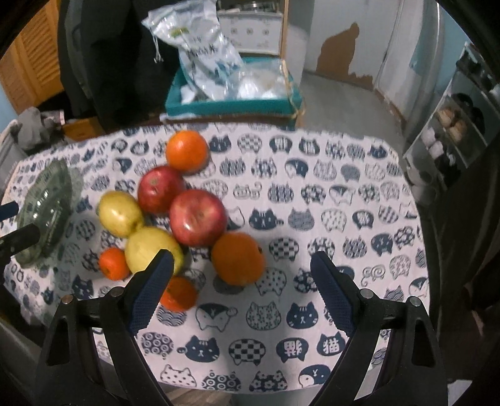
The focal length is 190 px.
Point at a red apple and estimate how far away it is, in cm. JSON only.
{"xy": [198, 216], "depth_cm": 21.1}
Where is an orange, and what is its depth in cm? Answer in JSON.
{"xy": [238, 259], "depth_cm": 19.1}
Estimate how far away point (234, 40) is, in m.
0.499
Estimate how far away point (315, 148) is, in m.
0.310
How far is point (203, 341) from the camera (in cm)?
17.7
